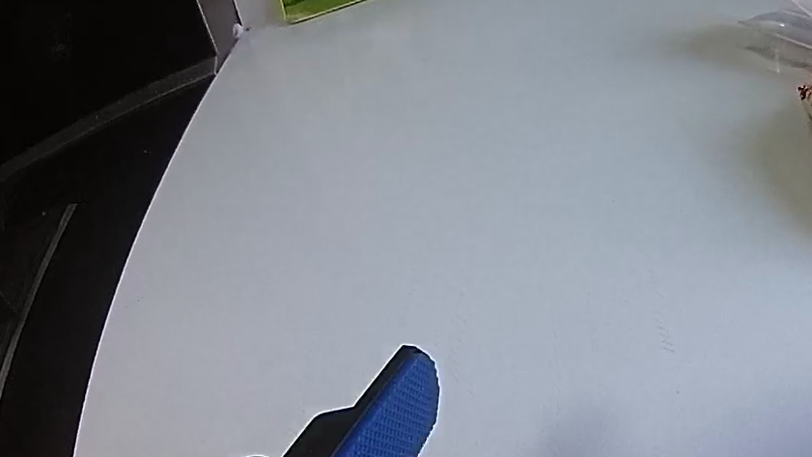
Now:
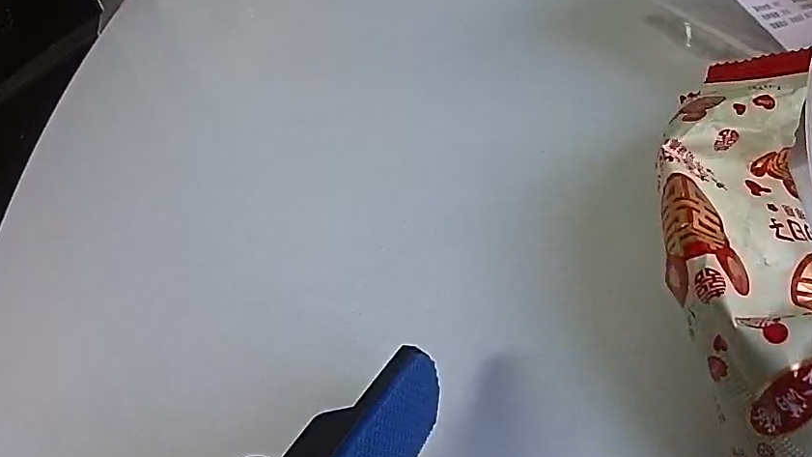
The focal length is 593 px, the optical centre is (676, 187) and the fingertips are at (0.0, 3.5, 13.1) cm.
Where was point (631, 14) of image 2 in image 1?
[734, 44]
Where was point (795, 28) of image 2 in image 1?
out of view
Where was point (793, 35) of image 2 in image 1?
out of view
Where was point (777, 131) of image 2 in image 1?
out of view
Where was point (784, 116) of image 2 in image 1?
out of view
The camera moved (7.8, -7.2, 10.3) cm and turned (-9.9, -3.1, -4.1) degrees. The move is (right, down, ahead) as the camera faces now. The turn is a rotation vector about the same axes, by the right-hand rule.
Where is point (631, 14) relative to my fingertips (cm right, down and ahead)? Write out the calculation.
In image 1: (734, 44)
Lens distortion: small
Without the rotation = (734, 44) rotated by (9.9, 3.1, 4.1) degrees = (786, -66)
Disparity in x = 786 - 631 = 155 px
Pixels from centre = 786 - 676 = 110 px
Depth = (focal length * move right - pixels from centre * move ahead) / disparity = (593 * 7.8 - 110 * 10.3) / 155 = (4625.4 - 1133) / 155 = 3492.4 / 155 = 22.5 cm
Right of the camera: about -1.8 cm
Down from the camera: about -6.8 cm
From the fingertips = (right, down, depth) - fingertips = (-1.8, -6.8, 22.5) - (0.0, 3.5, 13.1) = (-1.8, -10.3, 9.4) cm
Would the fingertips close on that exact spot? no
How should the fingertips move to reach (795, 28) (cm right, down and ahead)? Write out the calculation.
In image 1: out of view, so can't triangulate
Depth by eye: about 17.2 cm
Right of the camera: about 3.6 cm
Down from the camera: about -4.8 cm
From the fingertips = (right, down, depth) - fingertips = (3.6, -4.8, 17.2) - (0.0, 3.5, 13.1) = (3.6, -8.3, 4.1) cm
Would the fingertips close on that exact spot? no
